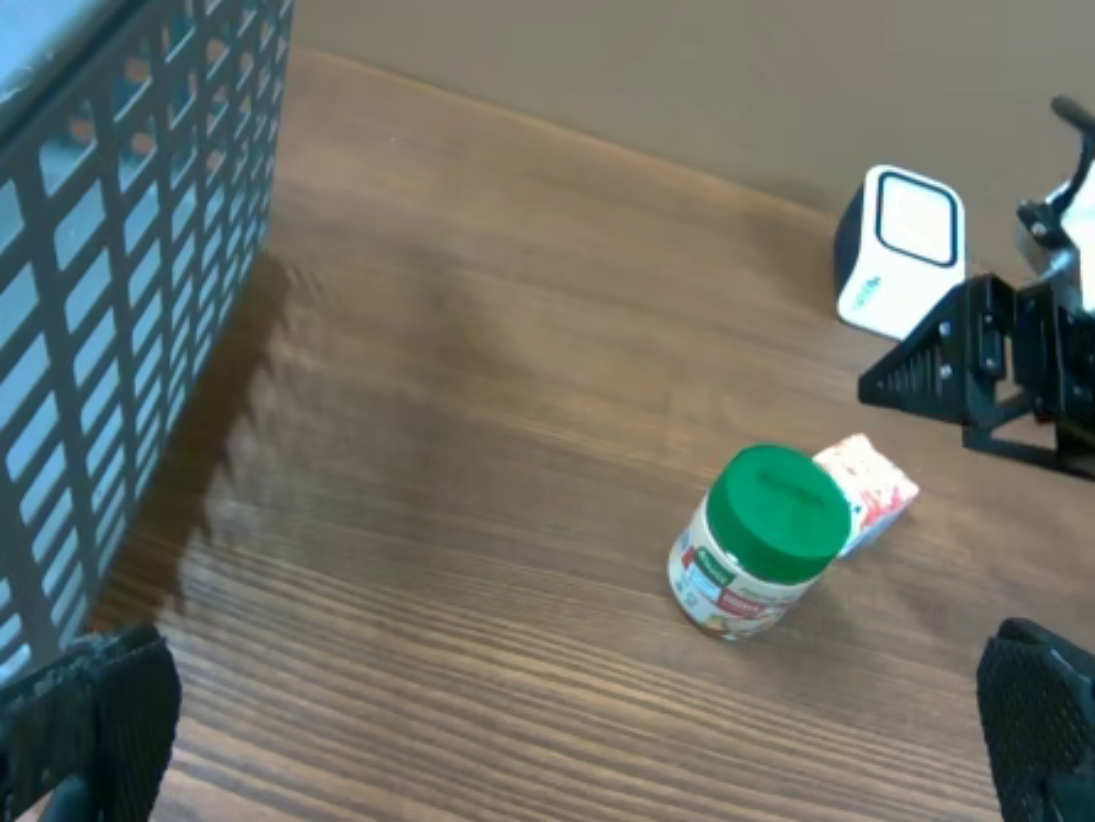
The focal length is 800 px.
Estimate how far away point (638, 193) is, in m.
0.70
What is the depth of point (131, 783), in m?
0.09
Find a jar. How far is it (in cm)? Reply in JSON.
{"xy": [764, 540], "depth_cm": 36.0}
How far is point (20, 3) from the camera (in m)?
0.14
